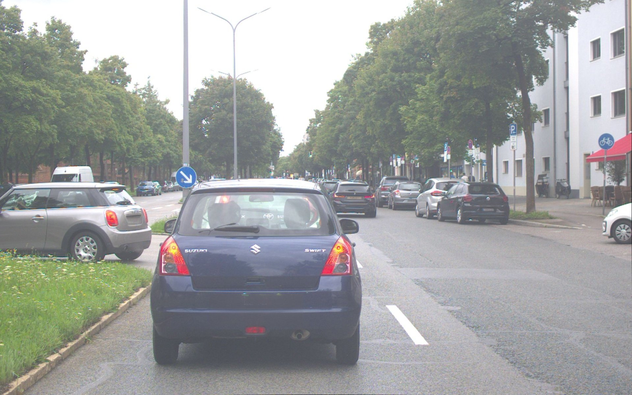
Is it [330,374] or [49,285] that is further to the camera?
[49,285]

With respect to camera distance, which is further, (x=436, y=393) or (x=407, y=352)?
(x=407, y=352)

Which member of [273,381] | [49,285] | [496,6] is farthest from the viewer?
[496,6]

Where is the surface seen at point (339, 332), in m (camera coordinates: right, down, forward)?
(0.20, 1.06, 8.68)

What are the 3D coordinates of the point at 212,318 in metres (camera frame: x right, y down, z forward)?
(-0.77, 0.94, 8.58)

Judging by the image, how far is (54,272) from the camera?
46.0 feet

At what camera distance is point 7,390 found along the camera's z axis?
7.35 m

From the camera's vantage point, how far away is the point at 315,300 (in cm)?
861

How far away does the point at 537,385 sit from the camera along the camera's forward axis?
8341 mm

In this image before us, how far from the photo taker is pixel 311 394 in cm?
811

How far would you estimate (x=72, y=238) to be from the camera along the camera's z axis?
18918 mm

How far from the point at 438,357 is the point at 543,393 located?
5.28 feet

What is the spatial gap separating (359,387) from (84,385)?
2035 millimetres

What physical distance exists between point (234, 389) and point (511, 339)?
356 centimetres

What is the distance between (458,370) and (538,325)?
3275 millimetres

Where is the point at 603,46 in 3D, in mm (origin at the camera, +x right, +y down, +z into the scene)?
(15029, -7585, 58573)

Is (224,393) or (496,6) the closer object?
(224,393)

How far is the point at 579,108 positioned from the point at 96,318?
5723cm

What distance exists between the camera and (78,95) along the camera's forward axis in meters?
75.0

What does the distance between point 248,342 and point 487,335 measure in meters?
3.14

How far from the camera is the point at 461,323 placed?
1202cm

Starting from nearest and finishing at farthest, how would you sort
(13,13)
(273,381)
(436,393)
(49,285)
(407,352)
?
(436,393), (273,381), (407,352), (49,285), (13,13)

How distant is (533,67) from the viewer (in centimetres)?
3954
